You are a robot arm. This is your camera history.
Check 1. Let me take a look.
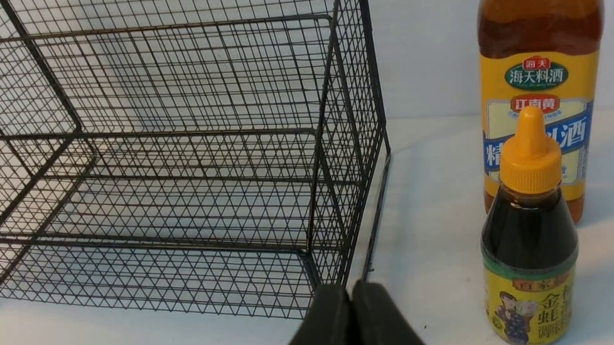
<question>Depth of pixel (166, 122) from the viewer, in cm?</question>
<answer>roughly 69.7 cm</answer>
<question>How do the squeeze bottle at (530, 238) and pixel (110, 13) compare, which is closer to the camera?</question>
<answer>the squeeze bottle at (530, 238)</answer>
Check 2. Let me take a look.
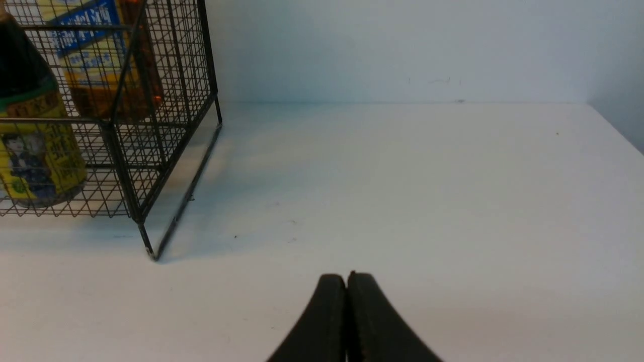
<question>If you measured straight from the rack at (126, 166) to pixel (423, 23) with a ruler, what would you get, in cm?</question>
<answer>roughly 37.6 cm</answer>
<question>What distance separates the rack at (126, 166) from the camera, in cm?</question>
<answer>roughly 30.7 cm</answer>
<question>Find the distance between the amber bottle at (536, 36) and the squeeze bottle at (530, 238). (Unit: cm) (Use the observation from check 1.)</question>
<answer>roughly 12.7 cm</answer>
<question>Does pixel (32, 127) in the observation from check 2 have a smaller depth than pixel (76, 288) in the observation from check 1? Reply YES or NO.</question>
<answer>YES</answer>
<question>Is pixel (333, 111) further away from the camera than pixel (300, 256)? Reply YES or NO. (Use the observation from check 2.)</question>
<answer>YES</answer>
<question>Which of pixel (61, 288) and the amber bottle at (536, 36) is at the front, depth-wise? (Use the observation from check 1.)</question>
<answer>the amber bottle at (536, 36)</answer>
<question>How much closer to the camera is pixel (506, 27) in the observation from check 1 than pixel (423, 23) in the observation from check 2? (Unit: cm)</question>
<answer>17.7 cm</answer>
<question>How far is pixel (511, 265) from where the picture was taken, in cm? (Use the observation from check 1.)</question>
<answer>roughly 33.3 cm</answer>
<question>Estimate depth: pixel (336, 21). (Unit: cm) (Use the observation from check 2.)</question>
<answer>roughly 53.2 cm</answer>
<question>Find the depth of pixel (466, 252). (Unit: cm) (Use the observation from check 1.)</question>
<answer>roughly 46.1 cm</answer>
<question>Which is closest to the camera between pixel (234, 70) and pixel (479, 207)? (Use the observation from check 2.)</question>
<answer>pixel (479, 207)</answer>
